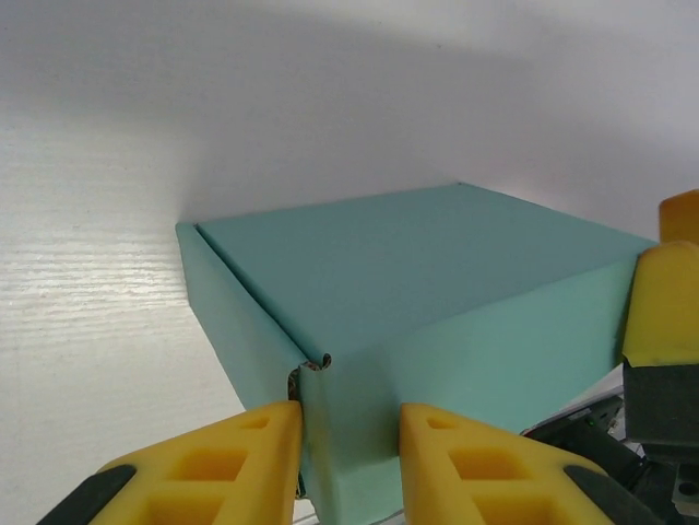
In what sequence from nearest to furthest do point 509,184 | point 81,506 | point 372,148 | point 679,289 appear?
point 81,506
point 679,289
point 372,148
point 509,184

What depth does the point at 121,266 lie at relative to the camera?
0.156 m

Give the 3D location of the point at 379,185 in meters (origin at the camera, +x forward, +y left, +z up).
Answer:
(0.207, -0.016, 0.037)

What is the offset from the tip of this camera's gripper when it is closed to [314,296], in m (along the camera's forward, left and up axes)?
(0.014, 0.010, 0.026)

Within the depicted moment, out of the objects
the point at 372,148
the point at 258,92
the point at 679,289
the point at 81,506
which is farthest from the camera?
the point at 372,148

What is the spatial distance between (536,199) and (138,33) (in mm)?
250

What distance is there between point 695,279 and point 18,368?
228 millimetres

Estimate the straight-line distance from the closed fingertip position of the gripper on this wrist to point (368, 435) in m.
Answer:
0.004

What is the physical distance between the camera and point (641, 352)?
5.55 inches

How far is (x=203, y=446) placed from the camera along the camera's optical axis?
0.232ft

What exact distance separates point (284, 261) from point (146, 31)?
8.3 centimetres

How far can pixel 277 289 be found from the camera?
111mm

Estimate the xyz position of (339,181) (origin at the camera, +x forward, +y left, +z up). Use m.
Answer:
(0.193, 0.003, 0.037)

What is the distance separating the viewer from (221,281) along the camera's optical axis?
0.403 ft

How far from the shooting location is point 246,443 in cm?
7.1

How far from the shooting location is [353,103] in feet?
0.593

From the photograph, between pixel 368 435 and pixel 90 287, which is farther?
pixel 90 287

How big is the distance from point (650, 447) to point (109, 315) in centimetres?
21.1

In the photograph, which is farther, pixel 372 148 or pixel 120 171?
pixel 372 148

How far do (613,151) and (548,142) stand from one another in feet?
0.287

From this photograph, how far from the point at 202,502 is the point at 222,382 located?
5.99 inches

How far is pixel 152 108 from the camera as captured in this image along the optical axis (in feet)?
0.461

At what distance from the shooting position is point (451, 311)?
10.1 centimetres

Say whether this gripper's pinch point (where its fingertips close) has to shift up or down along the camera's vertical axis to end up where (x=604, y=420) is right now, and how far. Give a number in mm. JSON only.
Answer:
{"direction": "down", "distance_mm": 139}

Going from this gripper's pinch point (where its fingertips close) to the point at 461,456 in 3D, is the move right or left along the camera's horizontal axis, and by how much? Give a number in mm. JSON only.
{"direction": "right", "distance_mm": 17}

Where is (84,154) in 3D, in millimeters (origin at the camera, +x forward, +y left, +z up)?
(135, 83, 34)

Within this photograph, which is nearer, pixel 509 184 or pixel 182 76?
pixel 182 76
